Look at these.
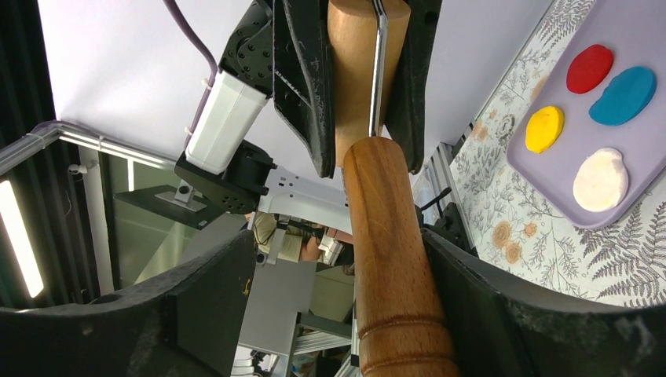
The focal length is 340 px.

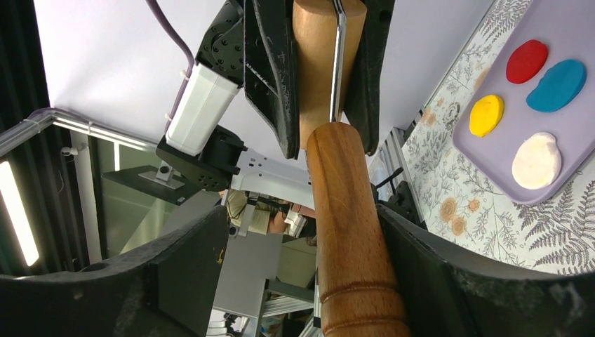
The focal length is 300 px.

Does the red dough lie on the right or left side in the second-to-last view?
right
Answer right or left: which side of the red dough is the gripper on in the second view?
left
